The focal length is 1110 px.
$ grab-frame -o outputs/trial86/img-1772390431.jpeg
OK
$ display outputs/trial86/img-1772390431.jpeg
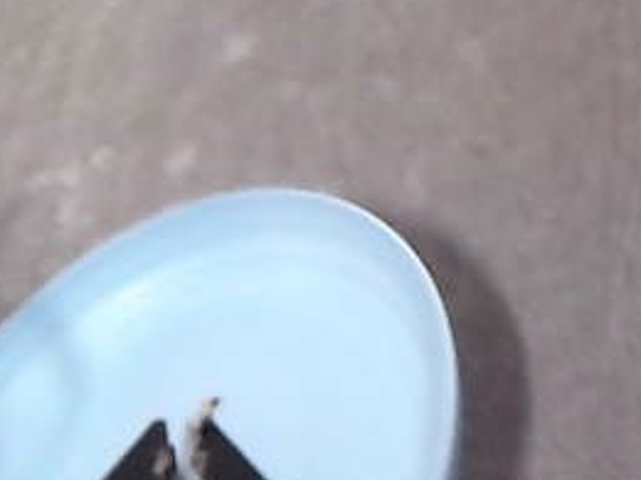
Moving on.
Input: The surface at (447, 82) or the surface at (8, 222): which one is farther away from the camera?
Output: the surface at (8, 222)
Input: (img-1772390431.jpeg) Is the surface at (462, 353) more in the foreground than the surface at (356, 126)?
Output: yes
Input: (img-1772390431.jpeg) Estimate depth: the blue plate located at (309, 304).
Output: approximately 33.6 centimeters
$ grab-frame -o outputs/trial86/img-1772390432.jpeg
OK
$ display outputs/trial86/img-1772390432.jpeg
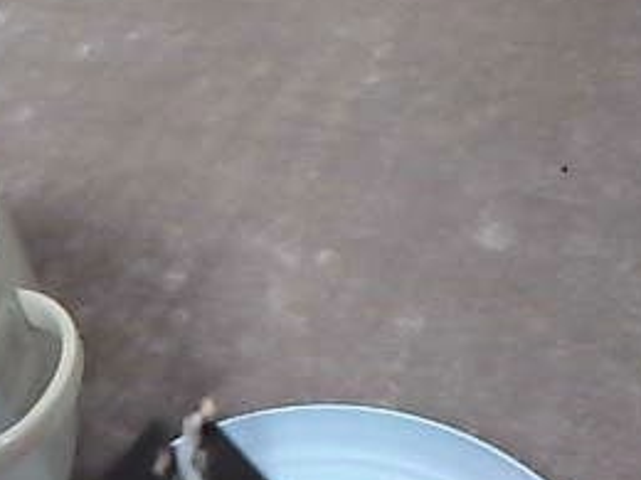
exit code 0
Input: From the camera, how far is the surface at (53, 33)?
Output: approximately 67.8 centimeters
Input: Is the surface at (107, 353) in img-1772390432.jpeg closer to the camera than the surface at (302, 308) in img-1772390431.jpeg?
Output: no
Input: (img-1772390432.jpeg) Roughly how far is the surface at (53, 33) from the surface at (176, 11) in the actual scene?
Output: approximately 7.8 centimeters
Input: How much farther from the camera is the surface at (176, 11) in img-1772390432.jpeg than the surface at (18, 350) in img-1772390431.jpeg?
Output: 30.8 centimeters
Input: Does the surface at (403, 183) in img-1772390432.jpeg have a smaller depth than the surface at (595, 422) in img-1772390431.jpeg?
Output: no
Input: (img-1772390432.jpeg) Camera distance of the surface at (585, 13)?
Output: approximately 63.3 centimeters
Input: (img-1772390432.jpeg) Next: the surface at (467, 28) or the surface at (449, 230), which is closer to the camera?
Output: the surface at (449, 230)
